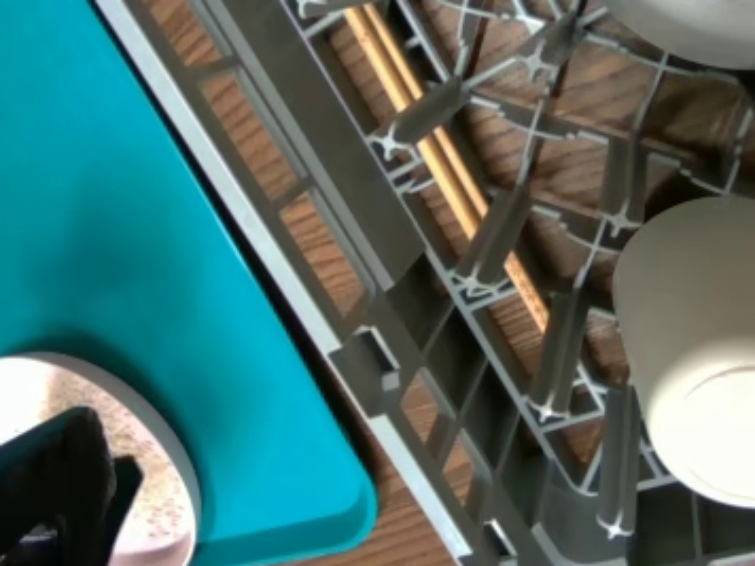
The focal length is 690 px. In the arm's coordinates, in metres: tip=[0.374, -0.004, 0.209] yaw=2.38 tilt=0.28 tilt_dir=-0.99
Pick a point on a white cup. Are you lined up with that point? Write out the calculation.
White cup: pixel (724, 293)
Spot straight below the gripper: (573, 106)
Error right in the picture ≈ 0.053 m
Error up in the picture ≈ -0.028 m
Picture right, in the arm's axes = (cos(yaw), sin(yaw)) = (cos(2.38), sin(2.38)) = (-0.724, 0.690)
Picture up, in the arm's axes = (-sin(yaw), cos(yaw)) = (-0.690, -0.724)
Move = error right × picture right + error up × picture up = 0.053 × (-0.724, 0.690) + (-0.028) × (-0.690, -0.724) = (-0.019, 0.057) m
Target = tip + move = (0.374, -0.004) + (-0.019, 0.057) = (0.355, 0.053) m
Distance to move = √((-0.019)² + 0.057²) = 0.060 m
Lined up (within 0.02 m)? 0.060 ≥ 0.02, so no
